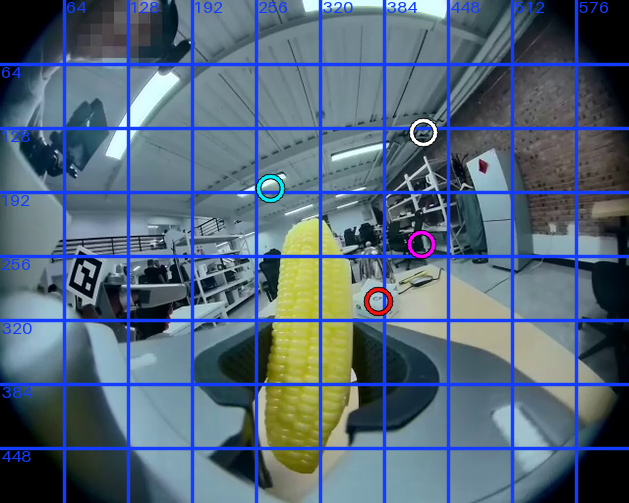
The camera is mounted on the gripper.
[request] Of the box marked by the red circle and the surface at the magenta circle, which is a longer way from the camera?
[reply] surface at the magenta circle
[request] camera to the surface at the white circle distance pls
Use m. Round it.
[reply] 2.1
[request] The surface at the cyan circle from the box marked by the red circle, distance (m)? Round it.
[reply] 4.2
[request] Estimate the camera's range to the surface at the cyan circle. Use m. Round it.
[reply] 3.9
